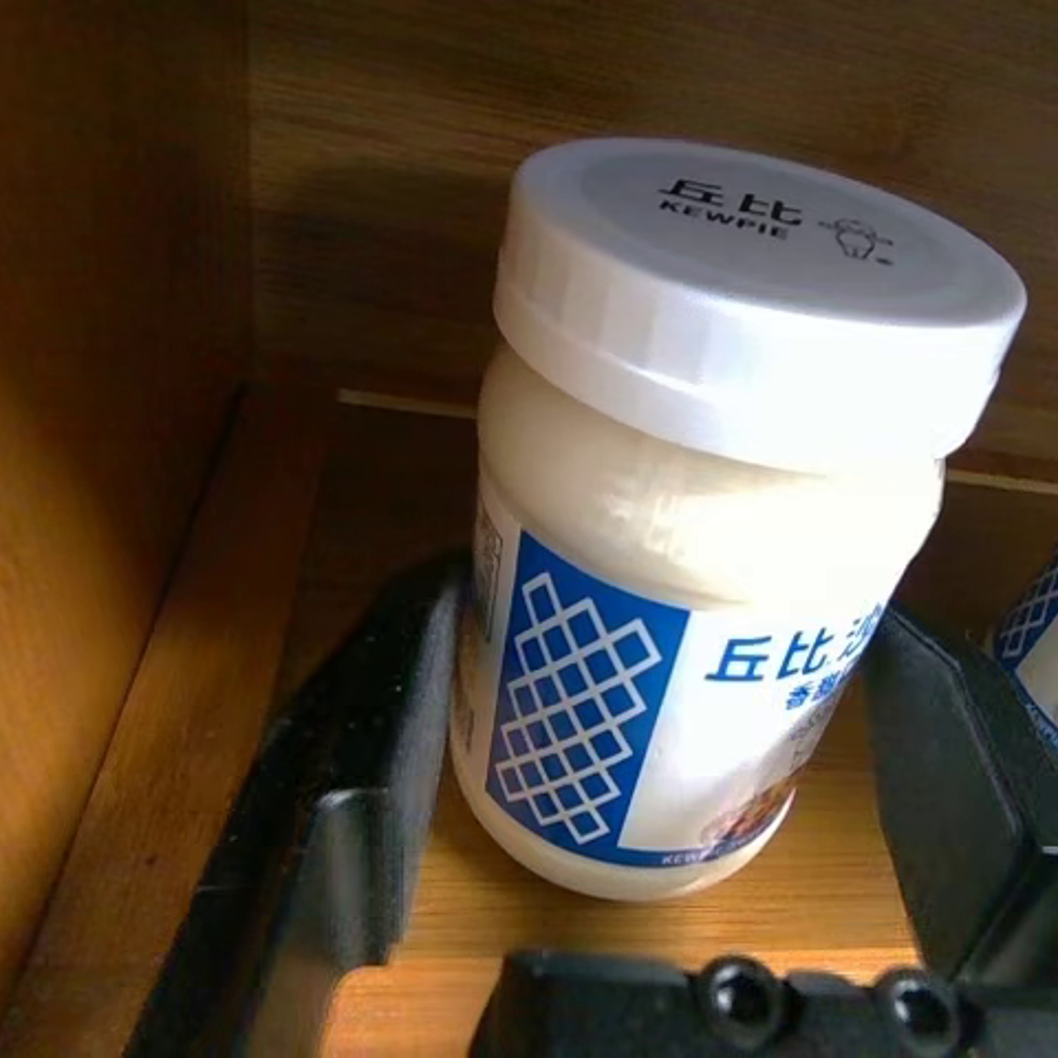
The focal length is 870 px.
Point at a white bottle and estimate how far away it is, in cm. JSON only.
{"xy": [748, 362], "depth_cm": 6.8}
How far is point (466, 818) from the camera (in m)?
0.130
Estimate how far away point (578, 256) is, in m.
0.071
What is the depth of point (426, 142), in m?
0.186
